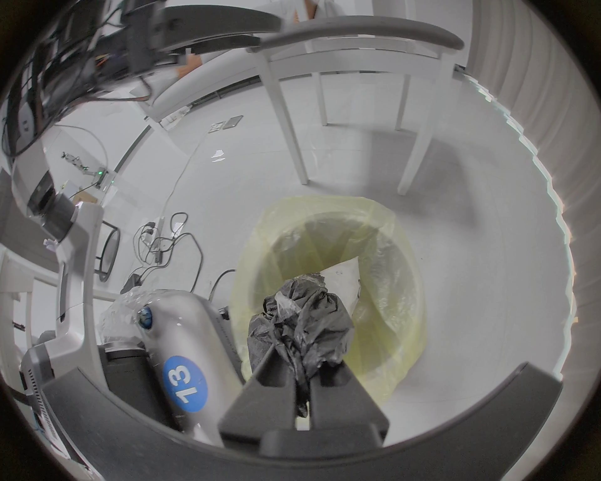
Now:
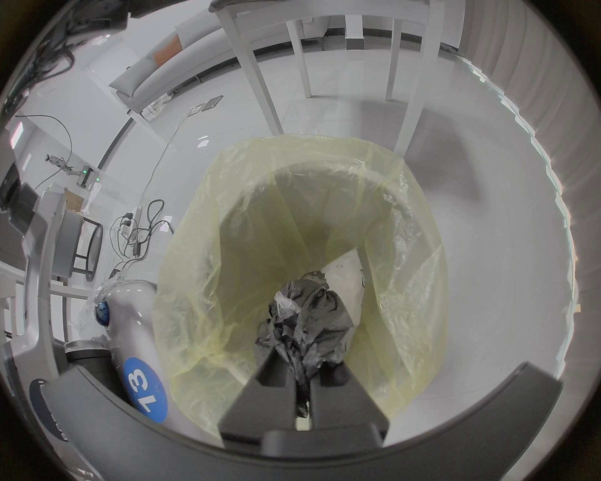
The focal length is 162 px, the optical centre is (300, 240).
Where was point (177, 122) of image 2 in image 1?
[198, 137]
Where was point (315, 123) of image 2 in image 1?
[331, 152]
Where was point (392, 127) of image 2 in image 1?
[399, 158]
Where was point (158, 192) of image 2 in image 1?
[181, 204]
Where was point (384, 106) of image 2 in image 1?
[393, 135]
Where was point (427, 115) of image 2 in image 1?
[433, 145]
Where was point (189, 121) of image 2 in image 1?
[210, 138]
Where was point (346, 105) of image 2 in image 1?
[358, 135]
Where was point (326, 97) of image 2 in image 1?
[340, 126]
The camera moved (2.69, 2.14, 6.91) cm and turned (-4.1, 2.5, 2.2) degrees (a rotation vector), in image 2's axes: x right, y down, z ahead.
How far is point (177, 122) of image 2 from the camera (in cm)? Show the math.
Match in image 1: (198, 137)
Lens distortion: too large to triangulate
Depth ≈ 81.4 cm
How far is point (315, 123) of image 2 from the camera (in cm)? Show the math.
Match in image 1: (331, 152)
Lens distortion: too large to triangulate
Depth ≈ 49.7 cm
